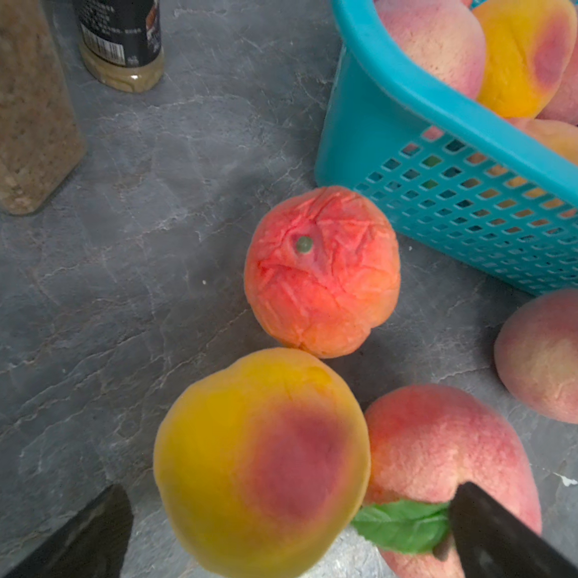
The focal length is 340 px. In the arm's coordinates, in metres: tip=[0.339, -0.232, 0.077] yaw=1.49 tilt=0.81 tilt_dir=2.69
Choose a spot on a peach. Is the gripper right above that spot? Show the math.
Peach: pixel (260, 442)
Where the gripper would land: (288, 496)
Offset right in the image ≈ -0.008 m
Offset up in the image ≈ 0.013 m
Image right, in the arm's axes = (cos(yaw), sin(yaw)) = (cos(1.49), sin(1.49)) = (0.081, 0.997)
Image up, in the arm's axes = (-sin(yaw), cos(yaw)) = (-0.997, 0.081)
Move = offset right × image right + offset up × image up = -0.008 × (0.081, 0.997) + 0.013 × (-0.997, 0.081) = (-0.014, -0.007) m
Target = tip + move = (0.339, -0.232) + (-0.014, -0.007) = (0.325, -0.239) m
Length of the move = √((-0.014)² + (-0.007)²) = 0.016 m
Lined up (within 0.02 m)? 0.016 < 0.02, so yes
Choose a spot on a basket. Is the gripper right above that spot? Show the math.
Basket: pixel (543, 232)
Where the gripper would land: (288, 496)
Offset right in the image ≈ 0.130 m
Offset up in the image ≈ 0.099 m
Image right, in the arm's axes = (cos(yaw), sin(yaw)) = (cos(1.49), sin(1.49)) = (0.081, 0.997)
Image up, in the arm's axes = (-sin(yaw), cos(yaw)) = (-0.997, 0.081)
Move = offset right × image right + offset up × image up = 0.130 × (0.081, 0.997) + 0.099 × (-0.997, 0.081) = (-0.088, 0.138) m
Target = tip + move = (0.339, -0.232) + (-0.088, 0.138) = (0.251, -0.094) m
Length of the move = √((-0.088)² + 0.138²) = 0.164 m
Lined up (within 0.02 m)? 0.164 ≥ 0.02, so no
